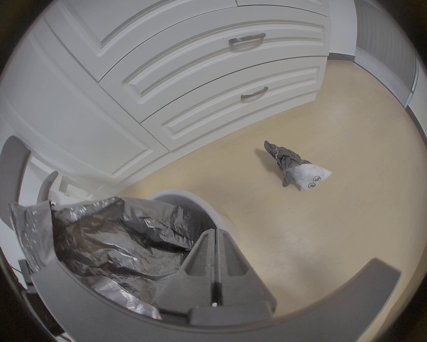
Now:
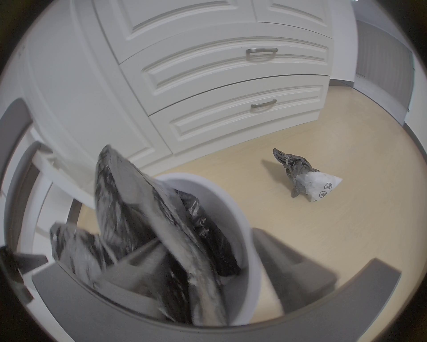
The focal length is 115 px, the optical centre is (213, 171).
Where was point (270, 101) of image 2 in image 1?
[261, 90]
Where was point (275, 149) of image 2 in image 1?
[266, 142]
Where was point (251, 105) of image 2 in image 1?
[241, 96]
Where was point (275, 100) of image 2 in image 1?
[267, 87]
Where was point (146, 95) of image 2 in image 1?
[132, 105]
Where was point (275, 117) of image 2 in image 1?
[268, 103]
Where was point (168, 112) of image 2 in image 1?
[157, 117]
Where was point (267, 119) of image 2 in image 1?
[259, 106]
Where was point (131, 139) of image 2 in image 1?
[128, 146]
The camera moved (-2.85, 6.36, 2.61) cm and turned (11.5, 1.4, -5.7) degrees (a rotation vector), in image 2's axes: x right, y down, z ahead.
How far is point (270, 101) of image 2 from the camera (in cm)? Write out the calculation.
In image 1: (261, 90)
Lens distortion: too large to triangulate
Depth ≈ 37.0 cm
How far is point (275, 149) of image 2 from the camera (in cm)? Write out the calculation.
In image 1: (266, 142)
Lens distortion: too large to triangulate
Depth ≈ 33.7 cm
